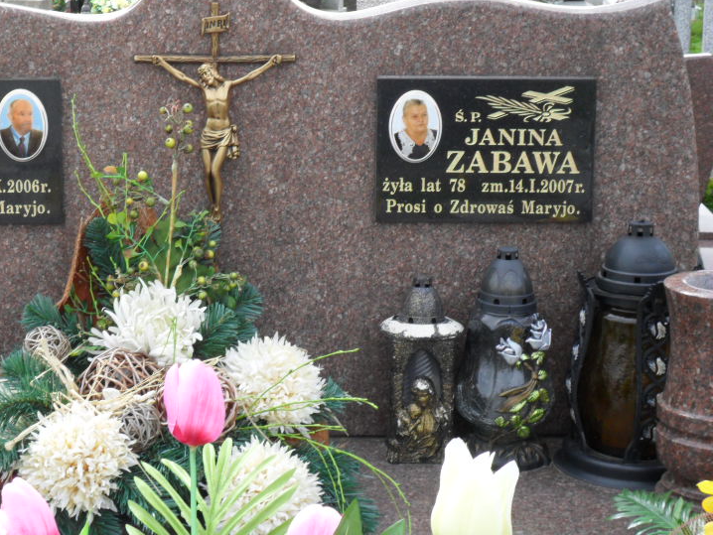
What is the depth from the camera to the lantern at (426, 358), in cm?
251.7
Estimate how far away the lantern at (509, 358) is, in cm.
249.8
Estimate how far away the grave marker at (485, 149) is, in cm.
277.0
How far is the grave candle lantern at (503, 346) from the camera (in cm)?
249.8
